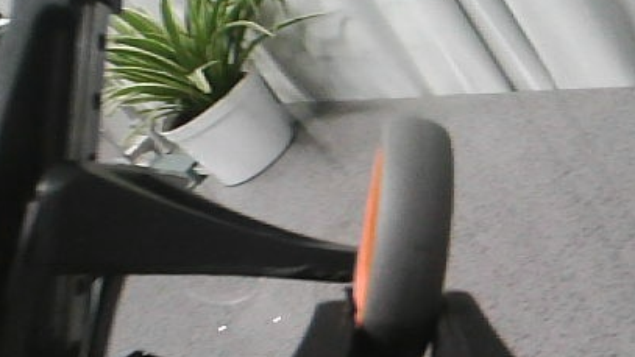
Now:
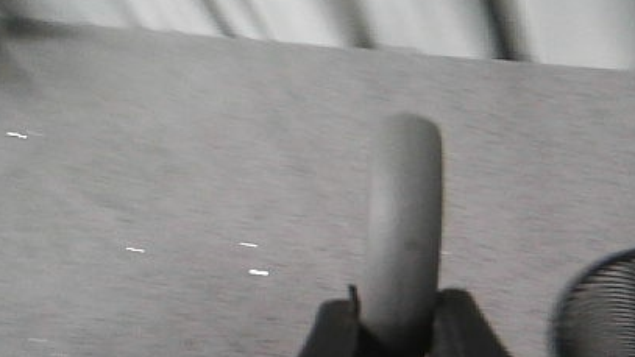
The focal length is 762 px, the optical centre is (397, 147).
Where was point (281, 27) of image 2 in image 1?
[570, 75]
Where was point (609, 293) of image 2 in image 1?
out of view
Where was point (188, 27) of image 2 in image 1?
[476, 87]
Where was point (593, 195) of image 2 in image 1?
out of view
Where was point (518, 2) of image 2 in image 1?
out of view
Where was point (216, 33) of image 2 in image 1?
[503, 90]
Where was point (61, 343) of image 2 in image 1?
out of view
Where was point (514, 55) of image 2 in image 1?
out of view
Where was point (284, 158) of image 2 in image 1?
[588, 193]
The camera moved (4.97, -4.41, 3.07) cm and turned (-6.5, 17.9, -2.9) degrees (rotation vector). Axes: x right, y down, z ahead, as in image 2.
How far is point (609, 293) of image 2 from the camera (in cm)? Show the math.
Match in image 1: out of view, so can't triangulate
Depth ≈ 35.7 cm
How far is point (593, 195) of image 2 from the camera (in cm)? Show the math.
Match in image 1: out of view, so can't triangulate
Depth ≈ 50.9 cm
